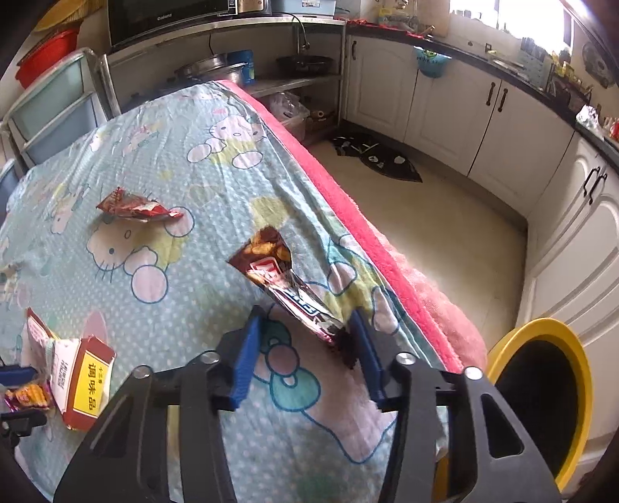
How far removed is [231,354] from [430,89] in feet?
4.274

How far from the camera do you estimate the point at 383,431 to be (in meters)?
0.085

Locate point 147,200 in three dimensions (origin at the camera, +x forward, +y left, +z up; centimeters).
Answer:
(15.7, 13.0, 4.3)

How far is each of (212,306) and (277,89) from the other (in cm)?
109.8

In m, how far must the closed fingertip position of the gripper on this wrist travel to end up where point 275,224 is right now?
0.068

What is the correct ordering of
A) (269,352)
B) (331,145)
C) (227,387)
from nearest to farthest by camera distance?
(227,387), (269,352), (331,145)

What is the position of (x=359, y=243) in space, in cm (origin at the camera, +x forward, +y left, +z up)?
(15.2, -3.4, 0.7)

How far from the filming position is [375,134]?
4.169 feet

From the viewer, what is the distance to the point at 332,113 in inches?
49.32

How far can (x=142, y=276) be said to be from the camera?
13.7 cm

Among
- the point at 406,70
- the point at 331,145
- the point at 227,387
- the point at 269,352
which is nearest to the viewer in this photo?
the point at 227,387

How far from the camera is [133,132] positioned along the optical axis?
29.1 centimetres

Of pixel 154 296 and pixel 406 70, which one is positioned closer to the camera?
pixel 154 296

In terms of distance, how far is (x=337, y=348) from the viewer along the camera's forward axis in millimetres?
107

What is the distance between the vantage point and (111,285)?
13.1 cm

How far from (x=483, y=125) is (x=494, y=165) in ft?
0.697

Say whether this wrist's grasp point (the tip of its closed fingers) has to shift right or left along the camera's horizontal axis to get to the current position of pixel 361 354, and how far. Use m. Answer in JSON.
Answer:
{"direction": "right", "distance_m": 0.022}

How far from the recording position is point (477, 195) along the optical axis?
103.3cm

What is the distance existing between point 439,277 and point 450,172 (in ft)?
2.228

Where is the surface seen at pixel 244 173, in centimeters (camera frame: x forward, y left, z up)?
(19.6, 5.5, 7.1)

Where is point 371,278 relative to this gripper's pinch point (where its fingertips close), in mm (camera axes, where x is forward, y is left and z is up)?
(3, -35, 23)

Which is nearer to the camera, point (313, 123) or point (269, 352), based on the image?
point (269, 352)

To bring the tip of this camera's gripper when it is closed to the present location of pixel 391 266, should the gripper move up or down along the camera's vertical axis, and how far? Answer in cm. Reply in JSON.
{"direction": "up", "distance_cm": 2.9}

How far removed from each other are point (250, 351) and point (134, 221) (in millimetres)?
166

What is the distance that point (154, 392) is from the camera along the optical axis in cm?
5.7

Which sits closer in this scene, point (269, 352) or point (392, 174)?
point (269, 352)

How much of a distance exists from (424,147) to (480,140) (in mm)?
337
